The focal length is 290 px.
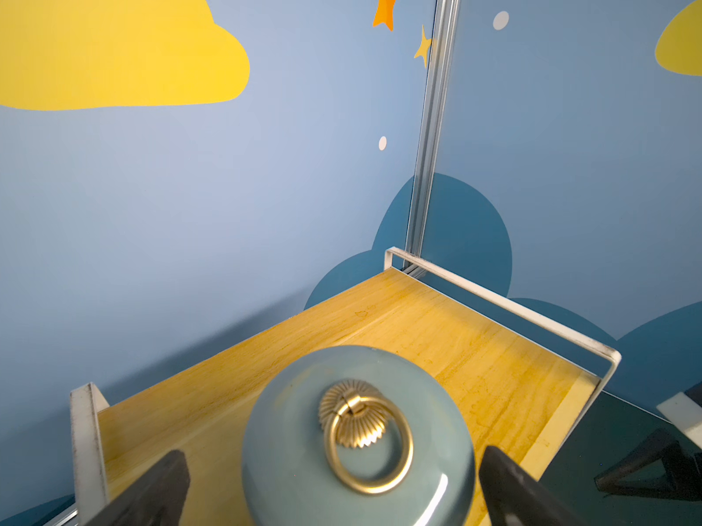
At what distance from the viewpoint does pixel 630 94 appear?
50.5 centimetres

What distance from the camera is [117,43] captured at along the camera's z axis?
0.877ft

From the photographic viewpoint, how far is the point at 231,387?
0.208 m

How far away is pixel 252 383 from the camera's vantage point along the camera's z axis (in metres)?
0.211

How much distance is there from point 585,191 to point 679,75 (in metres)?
0.176

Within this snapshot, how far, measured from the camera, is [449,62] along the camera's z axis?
2.141ft

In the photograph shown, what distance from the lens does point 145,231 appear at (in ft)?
1.061

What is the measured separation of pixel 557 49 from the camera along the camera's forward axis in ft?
1.781

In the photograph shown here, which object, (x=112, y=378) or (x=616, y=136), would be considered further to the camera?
(x=616, y=136)

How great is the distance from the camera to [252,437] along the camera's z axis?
0.099 meters

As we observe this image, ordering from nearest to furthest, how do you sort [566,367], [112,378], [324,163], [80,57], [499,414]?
[499,414], [566,367], [80,57], [112,378], [324,163]

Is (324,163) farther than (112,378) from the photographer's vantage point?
Yes

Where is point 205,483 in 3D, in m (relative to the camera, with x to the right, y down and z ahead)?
(-0.081, 0.115, 0.153)

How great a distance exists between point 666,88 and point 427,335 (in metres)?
0.548

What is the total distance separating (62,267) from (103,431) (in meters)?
0.189

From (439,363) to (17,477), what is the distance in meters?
0.468

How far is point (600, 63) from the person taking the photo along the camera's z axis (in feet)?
1.694

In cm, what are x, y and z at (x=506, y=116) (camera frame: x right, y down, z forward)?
(30.6, -27.0, 62.2)

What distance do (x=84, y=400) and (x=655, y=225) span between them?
0.785 meters

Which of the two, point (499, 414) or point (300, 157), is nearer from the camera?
point (499, 414)

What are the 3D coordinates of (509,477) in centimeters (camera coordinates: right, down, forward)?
(4.1, 5.3, 7.7)

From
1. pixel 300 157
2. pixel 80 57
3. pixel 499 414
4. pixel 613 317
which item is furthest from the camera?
pixel 613 317

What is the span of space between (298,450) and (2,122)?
33.9 centimetres
